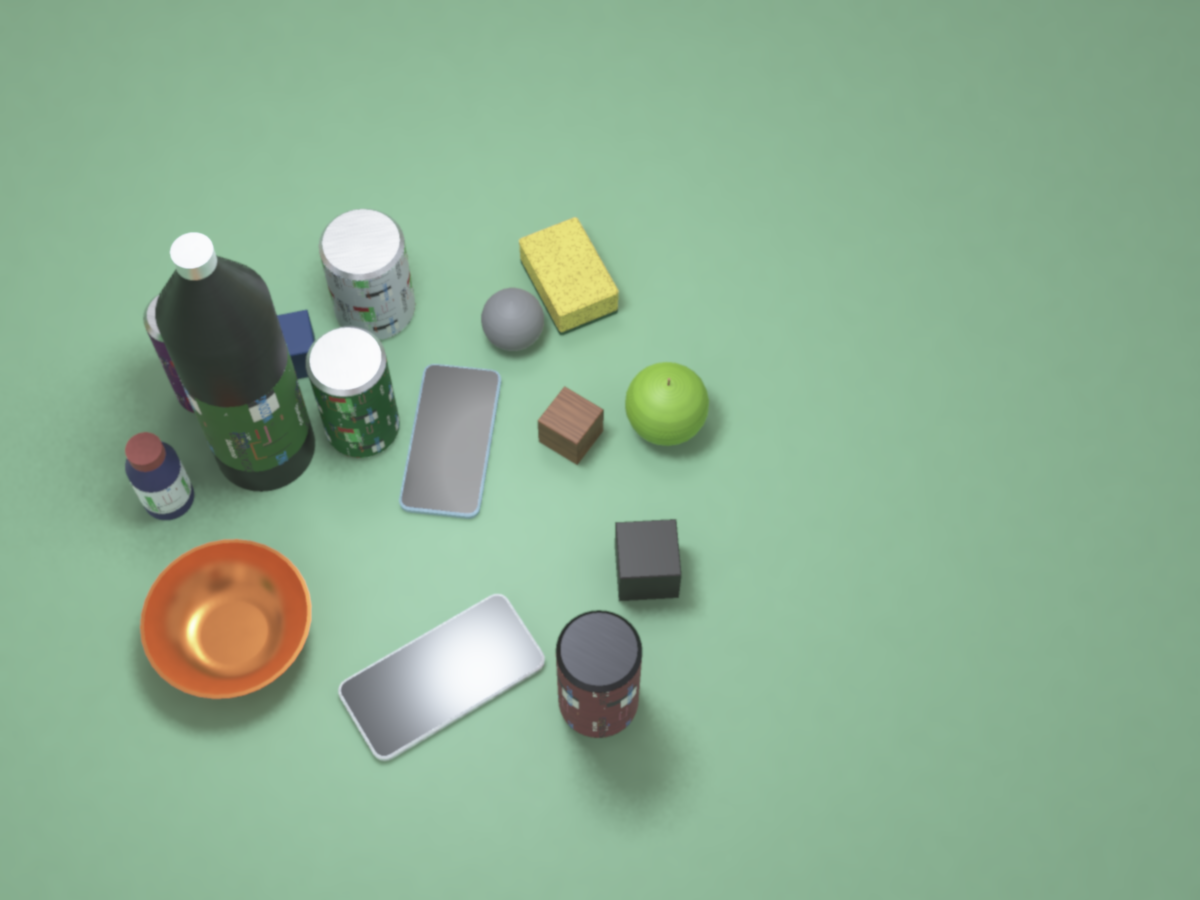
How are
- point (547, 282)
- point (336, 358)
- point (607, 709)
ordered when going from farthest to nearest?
point (547, 282), point (336, 358), point (607, 709)

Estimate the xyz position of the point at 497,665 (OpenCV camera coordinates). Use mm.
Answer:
(-84, 177, 1401)

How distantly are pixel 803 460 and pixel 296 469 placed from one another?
442 mm

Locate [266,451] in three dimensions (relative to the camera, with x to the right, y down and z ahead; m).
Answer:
(-0.278, 0.001, 1.418)

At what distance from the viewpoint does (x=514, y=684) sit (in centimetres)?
139.7

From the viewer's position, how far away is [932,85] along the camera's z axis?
5.527 feet

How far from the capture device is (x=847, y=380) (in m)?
1.533

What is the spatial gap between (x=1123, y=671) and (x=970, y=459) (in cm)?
22.3

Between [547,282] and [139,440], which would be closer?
[139,440]

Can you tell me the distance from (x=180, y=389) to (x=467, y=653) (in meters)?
0.342

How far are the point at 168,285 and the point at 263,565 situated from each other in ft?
0.901

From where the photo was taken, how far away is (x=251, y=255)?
1.590 m

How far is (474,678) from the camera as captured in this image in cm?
139.6

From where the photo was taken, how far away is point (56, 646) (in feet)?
4.644

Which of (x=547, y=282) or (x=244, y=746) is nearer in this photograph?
(x=244, y=746)

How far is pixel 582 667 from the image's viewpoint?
1.281m

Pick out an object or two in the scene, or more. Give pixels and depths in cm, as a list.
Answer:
- can [598,673]: 127.9 cm
- phone [441,676]: 139.7 cm

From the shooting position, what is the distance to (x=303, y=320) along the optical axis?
4.946 feet
